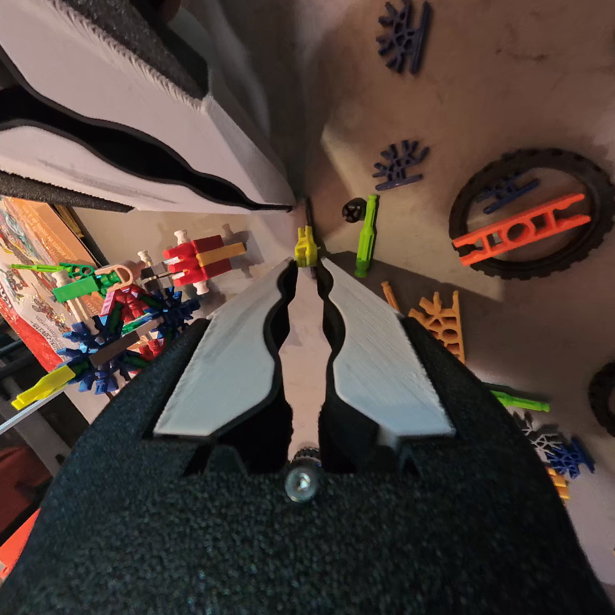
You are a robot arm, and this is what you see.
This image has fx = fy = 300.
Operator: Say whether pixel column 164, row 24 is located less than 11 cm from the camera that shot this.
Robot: Yes
